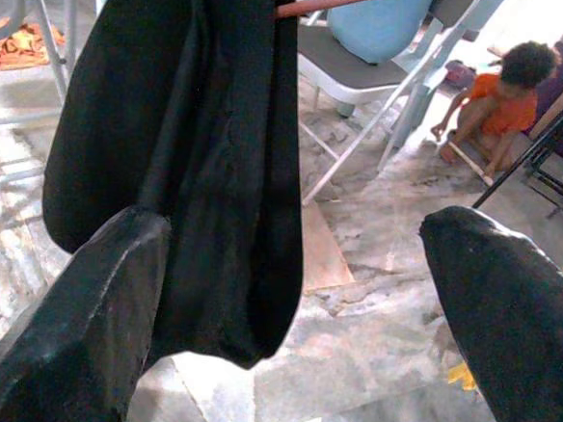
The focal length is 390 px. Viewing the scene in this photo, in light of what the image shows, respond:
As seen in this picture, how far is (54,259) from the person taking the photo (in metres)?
0.94

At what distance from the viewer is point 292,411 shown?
85.1 cm

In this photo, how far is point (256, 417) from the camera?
82.6cm

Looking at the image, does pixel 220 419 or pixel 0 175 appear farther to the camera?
pixel 0 175

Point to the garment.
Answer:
(194,149)

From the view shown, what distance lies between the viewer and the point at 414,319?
1090 millimetres

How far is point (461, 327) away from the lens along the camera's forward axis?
8.3 centimetres

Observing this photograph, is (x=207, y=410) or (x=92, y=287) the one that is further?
(x=207, y=410)

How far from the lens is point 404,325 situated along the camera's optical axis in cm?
106.9

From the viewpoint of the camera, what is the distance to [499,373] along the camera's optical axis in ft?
0.23

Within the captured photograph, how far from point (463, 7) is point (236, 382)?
1.10m

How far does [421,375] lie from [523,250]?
3.419ft

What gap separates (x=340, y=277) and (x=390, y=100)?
1.757ft

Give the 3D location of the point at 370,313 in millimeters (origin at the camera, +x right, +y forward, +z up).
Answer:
(244, 1066, -281)

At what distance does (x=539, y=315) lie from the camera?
6.3 centimetres

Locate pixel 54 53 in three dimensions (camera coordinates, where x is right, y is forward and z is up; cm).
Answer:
(-50.5, 84.9, 35.1)

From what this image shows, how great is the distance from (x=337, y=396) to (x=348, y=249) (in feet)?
1.46

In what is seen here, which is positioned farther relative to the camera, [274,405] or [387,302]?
[387,302]
